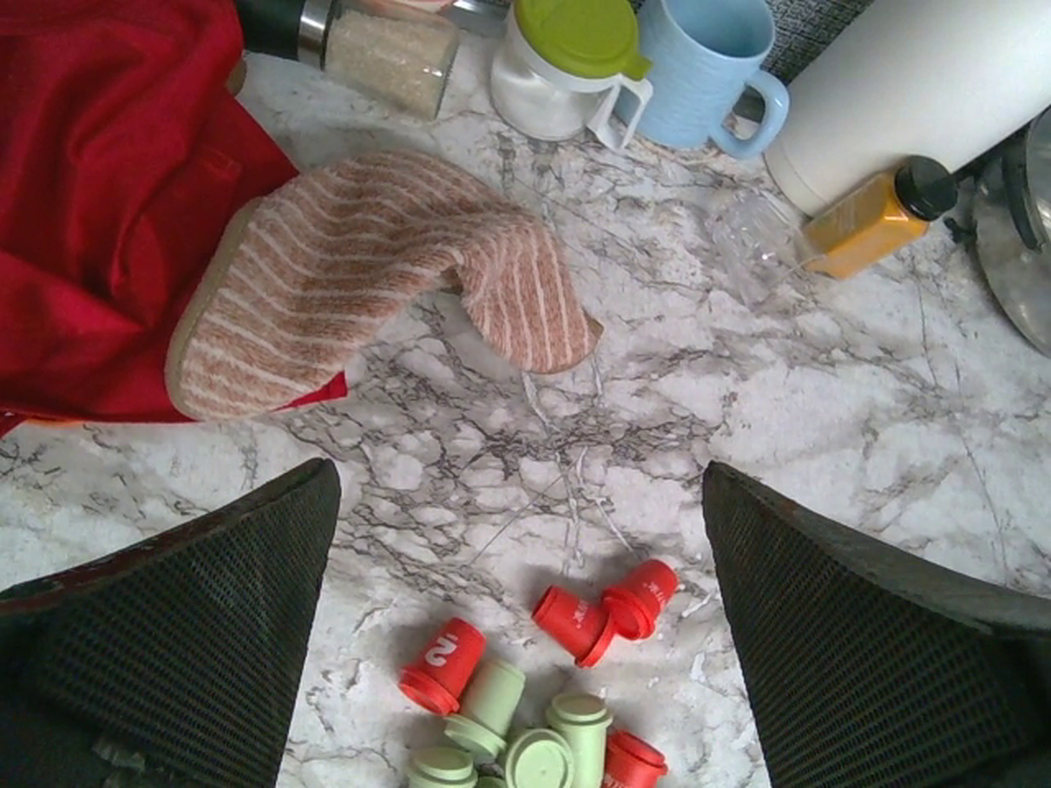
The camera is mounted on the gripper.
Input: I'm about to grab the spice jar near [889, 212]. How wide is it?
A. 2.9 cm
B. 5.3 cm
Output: B
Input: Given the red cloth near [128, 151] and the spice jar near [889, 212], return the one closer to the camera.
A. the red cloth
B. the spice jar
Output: A
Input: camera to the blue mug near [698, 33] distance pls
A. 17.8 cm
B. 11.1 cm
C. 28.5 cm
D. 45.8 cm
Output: D
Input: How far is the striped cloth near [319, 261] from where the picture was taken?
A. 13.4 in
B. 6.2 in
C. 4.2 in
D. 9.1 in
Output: A
